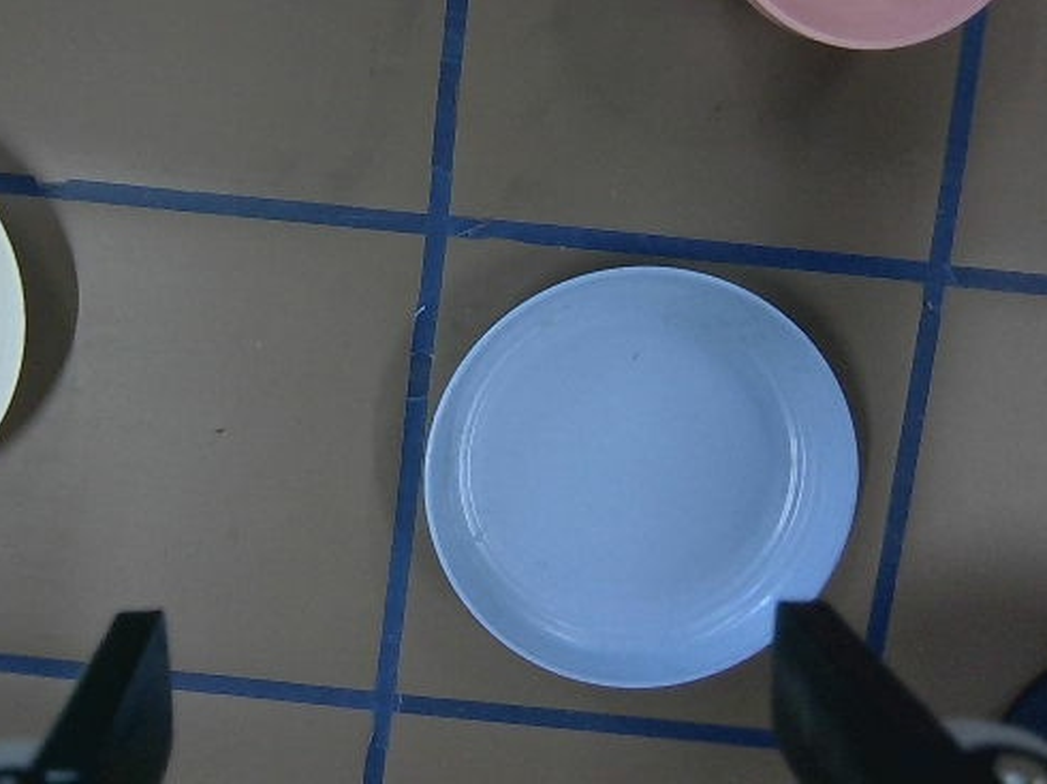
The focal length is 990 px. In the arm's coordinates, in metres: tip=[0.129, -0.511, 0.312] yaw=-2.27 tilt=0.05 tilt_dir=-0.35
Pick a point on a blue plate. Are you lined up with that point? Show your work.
Blue plate: pixel (639, 462)
Going straight down, the gripper lands at: (430, 359)
Offset right in the picture ≈ 0.101 m
Offset up in the picture ≈ -0.052 m
Picture right, in the arm's axes = (cos(yaw), sin(yaw)) = (cos(-2.27), sin(-2.27)) = (-0.644, -0.765)
Picture up, in the arm's axes = (-sin(yaw), cos(yaw)) = (0.765, -0.644)
Move = offset right × picture right + offset up × picture up = 0.101 × (-0.644, -0.765) + (-0.052) × (0.765, -0.644) = (-0.105, -0.044) m
Target = tip + move = (0.129, -0.511) + (-0.105, -0.044) = (0.024, -0.555) m
Length of the move = √((-0.105)² + (-0.044)²) = 0.114 m
Lined up (within 0.02 m)? 0.114 ≥ 0.02, so no
